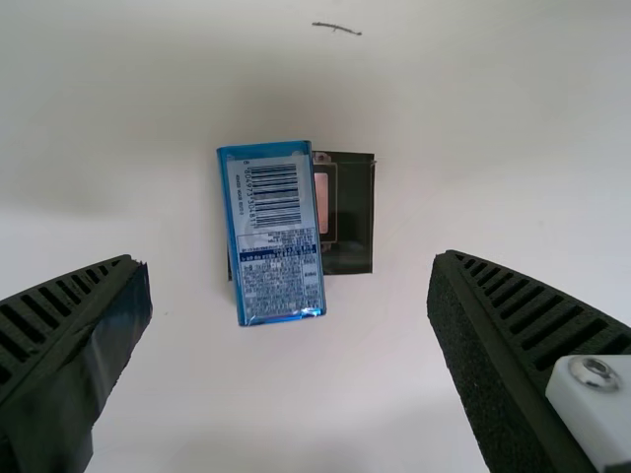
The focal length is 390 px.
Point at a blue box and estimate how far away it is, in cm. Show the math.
Pixel: (276, 236)
Opposite edges: (263, 144), (284, 321)
Span in pixels = √((284 − 263)² + (321 − 144)²) = 178 px
Actual span ≈ 7.5 cm
Distance from the camera = focal length × actual span ÷ span in pixels = 390 × 7.5 ÷ 178 = 16.4 cm
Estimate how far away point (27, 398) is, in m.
0.063
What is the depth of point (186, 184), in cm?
17.1
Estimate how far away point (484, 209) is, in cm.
19.9
